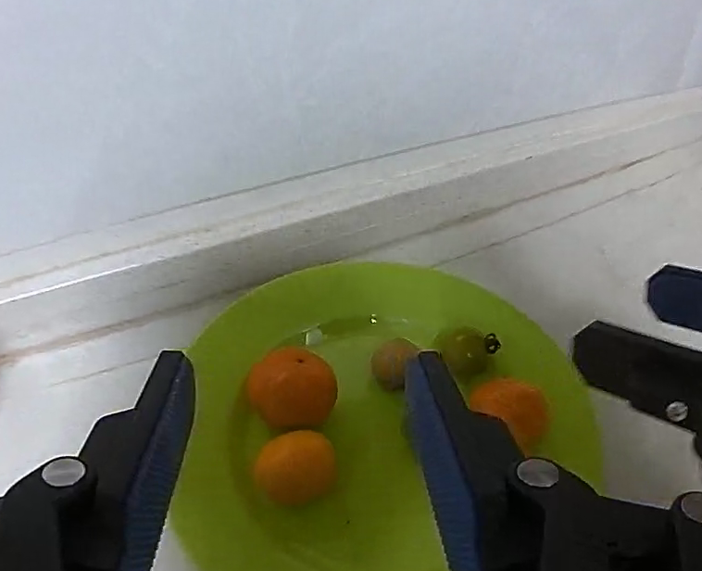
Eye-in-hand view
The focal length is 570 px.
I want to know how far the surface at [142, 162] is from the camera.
Somewhere near 26.9 centimetres.
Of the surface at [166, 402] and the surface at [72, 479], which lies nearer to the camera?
I'd say the surface at [72, 479].
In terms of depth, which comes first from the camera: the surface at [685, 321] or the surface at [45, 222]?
The surface at [685, 321] sits closer.
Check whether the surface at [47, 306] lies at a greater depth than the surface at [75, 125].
Yes
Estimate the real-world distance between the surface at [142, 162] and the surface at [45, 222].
Roughly 6.1 centimetres in a straight line.
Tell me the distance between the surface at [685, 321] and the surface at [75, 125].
Approximately 26.2 centimetres.
